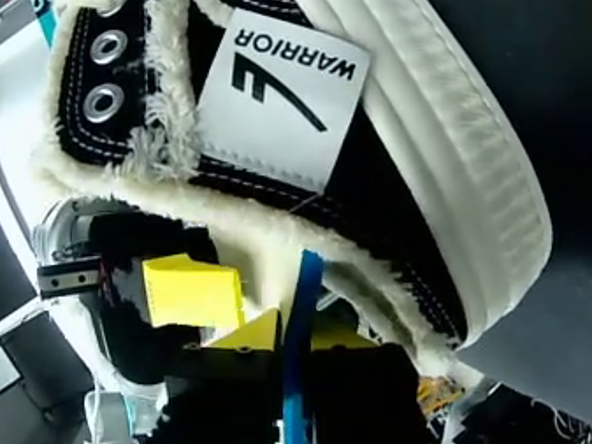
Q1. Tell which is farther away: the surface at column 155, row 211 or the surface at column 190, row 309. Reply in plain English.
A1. In this photo, of the surface at column 155, row 211 and the surface at column 190, row 309, the more distant one is the surface at column 190, row 309.

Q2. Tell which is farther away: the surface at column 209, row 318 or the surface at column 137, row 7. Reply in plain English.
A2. In this photo, of the surface at column 209, row 318 and the surface at column 137, row 7, the more distant one is the surface at column 209, row 318.

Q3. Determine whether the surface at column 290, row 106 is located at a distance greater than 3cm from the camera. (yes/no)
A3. Yes

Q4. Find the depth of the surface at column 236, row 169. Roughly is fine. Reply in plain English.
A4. The estimated depth of the surface at column 236, row 169 from the camera is 8cm.

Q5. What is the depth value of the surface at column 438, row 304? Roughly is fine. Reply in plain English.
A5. The depth of the surface at column 438, row 304 is 9cm.

